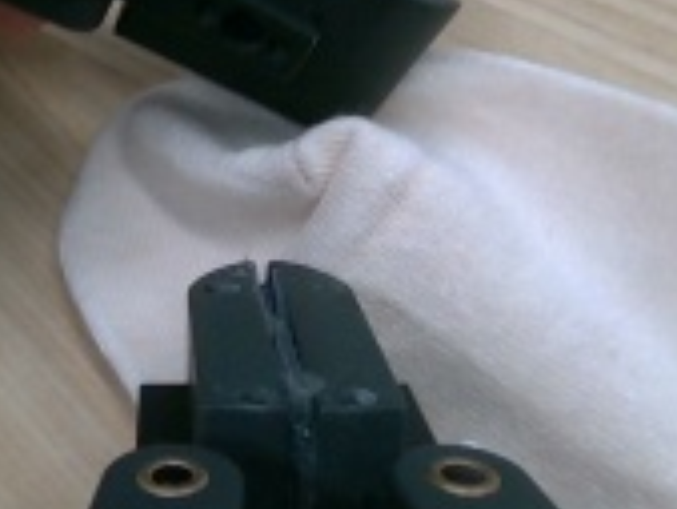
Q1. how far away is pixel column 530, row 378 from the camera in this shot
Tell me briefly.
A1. 9.2 centimeters from the camera.

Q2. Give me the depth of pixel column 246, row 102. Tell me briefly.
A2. 13.2 centimeters or so.

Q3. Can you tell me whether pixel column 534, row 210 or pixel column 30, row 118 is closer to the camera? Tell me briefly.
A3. Pixel column 534, row 210 is closer.

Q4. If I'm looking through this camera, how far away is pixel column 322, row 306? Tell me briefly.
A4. Its depth is about 9.1 centimeters.

